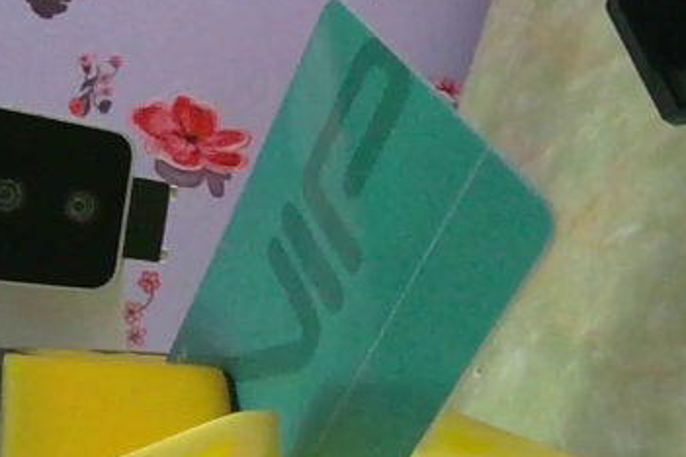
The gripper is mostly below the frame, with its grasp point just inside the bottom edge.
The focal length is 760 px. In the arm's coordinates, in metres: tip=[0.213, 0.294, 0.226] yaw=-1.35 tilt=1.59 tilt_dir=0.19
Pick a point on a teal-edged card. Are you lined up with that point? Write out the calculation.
Teal-edged card: at (382, 239)
Where the gripper would land if it went straight down: right of the picture
Error right in the picture ≈ 0.026 m, ignoring height (the point only appears left of the landing spot because of the viewpoint)
Error up in the picture ≈ 0.005 m
Picture right, in the arm's axes = (cos(yaw), sin(yaw)) = (cos(-1.35), sin(-1.35)) = (0.219, -0.976)
Picture up, in the arm's axes = (-sin(yaw), cos(yaw)) = (0.976, 0.219)
Move = error right × picture right + error up × picture up = 0.026 × (0.219, -0.976) + 0.005 × (0.976, 0.219) = (0.011, -0.024) m
Goal = tip + move = (0.213, 0.294) + (0.011, -0.024) = (0.224, 0.270) m
Distance to move = √(0.011² + (-0.024)²) = 0.026 m
Lined up (within 0.02 m)? 0.026 ≥ 0.02, so no
